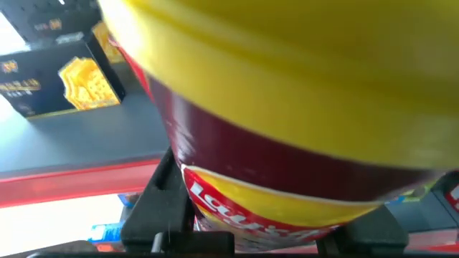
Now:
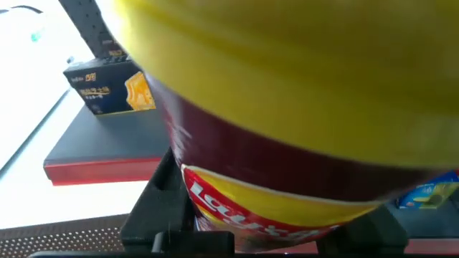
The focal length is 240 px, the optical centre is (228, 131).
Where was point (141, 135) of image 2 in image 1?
[84, 139]
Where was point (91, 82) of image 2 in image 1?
[12, 74]
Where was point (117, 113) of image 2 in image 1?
[54, 114]
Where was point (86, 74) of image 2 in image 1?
[2, 63]
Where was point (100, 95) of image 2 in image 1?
[28, 91]
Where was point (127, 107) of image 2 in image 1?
[67, 106]
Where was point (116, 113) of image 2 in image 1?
[53, 114]
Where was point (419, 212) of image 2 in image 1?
[403, 206]
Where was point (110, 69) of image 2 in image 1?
[35, 55]
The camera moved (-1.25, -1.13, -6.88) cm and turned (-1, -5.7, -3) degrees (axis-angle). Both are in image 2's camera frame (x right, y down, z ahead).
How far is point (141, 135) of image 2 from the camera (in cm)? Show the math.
Match in image 1: (84, 139)
Lens distortion: small
Without the rotation = (84, 139) rotated by (1, 5.7, 3) degrees = (115, 128)
Shift in x = 115 - 141 = -26 px
Pixels from centre = 115 - 228 = -113 px
Depth = (focal length × move right - pixels from centre × move ahead) / shift = (240 × (-1.25) - (-113) × (-6.88)) / (-26) = (-300 - 777.44) / (-26) = -1077.44 / (-26) = 41.4 cm
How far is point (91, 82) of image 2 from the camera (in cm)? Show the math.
Match in image 1: (12, 74)
Lens distortion: small
Without the rotation = (12, 74) rotated by (1, 5.7, 3) degrees = (54, 64)
Shift in x = 54 - 91 = -37 px
Pixels from centre = 54 - 228 = -174 px
Depth = (focal length × move right - pixels from centre × move ahead) / shift = (240 × (-1.25) - (-174) × (-6.88)) / (-37) = (-300 - 1197.12) / (-37) = -1497.12 / (-37) = 40.5 cm
